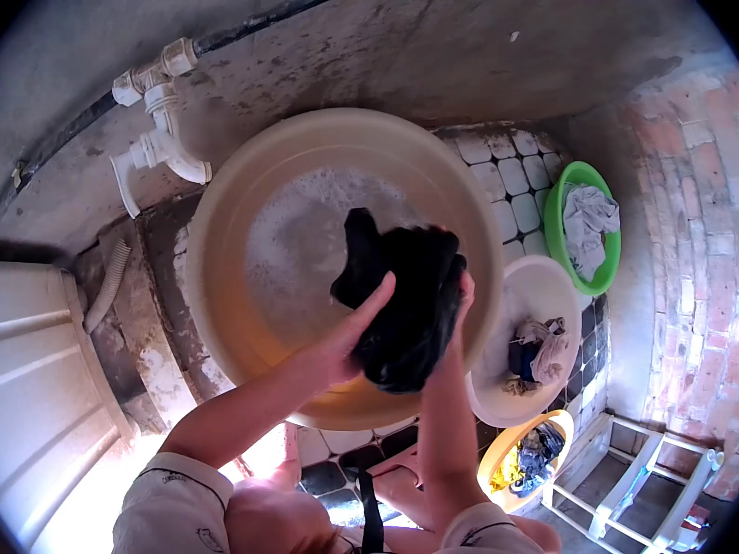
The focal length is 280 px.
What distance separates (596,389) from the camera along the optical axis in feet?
2.500

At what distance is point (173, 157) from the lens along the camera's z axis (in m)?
0.159

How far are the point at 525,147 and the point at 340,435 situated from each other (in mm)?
846

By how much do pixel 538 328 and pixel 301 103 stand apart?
66.0cm

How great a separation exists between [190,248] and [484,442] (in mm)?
767

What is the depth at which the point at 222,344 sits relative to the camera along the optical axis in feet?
1.053

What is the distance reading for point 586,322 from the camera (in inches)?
27.87

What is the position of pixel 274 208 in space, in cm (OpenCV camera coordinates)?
(-15.5, -11.3, 43.8)

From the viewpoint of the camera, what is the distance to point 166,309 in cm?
42.7

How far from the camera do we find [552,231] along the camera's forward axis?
0.578m

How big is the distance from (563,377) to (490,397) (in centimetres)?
19.2

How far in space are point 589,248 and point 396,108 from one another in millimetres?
611

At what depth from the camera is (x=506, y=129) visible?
61.8 cm

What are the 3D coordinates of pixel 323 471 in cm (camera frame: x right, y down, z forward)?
(-9.8, 42.7, 51.1)

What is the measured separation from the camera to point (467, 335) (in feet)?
1.364

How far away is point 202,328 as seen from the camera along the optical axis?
0.304m

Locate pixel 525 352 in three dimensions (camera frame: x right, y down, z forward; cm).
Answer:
(36.2, 17.5, 56.6)

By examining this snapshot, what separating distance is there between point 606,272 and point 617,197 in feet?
0.862
